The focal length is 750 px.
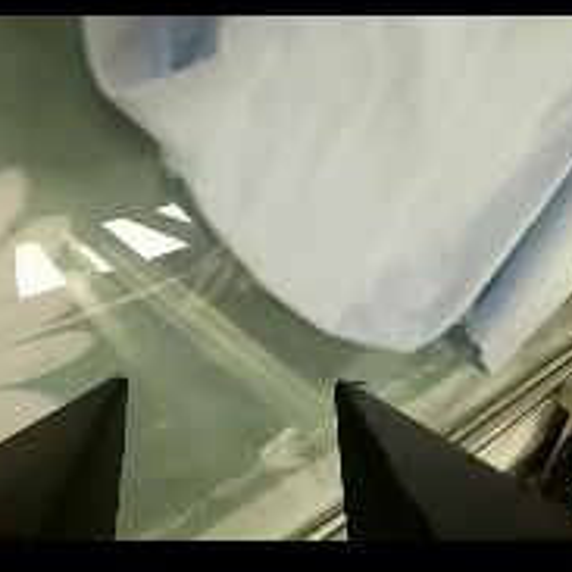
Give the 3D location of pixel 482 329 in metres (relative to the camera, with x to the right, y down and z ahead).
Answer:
(0.092, 0.021, 0.358)

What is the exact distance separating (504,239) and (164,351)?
17.1 centimetres

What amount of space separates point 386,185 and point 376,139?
0.90 inches

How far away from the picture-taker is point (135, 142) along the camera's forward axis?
0.20 meters

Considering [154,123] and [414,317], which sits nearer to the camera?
[154,123]

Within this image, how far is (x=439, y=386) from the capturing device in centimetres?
41.3

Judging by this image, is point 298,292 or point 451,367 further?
point 451,367

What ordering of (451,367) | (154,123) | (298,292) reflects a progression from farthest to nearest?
(451,367) > (298,292) > (154,123)

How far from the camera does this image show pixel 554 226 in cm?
35.1

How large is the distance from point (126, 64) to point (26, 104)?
0.03 m

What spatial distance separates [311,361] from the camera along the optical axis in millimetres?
310

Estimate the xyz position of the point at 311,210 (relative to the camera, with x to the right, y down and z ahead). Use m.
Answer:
(0.009, -0.026, 0.265)

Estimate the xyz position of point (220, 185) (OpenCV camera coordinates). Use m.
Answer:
(-0.020, -0.030, 0.228)

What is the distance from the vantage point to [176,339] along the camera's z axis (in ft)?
0.81

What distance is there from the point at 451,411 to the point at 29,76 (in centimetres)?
33.5

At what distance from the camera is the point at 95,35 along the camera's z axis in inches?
6.79

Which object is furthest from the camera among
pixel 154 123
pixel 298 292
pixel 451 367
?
pixel 451 367

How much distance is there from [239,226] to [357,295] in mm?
83

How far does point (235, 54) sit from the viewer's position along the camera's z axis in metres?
0.21

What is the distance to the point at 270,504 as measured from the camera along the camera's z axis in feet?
1.13

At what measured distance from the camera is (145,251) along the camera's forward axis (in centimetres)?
21.9
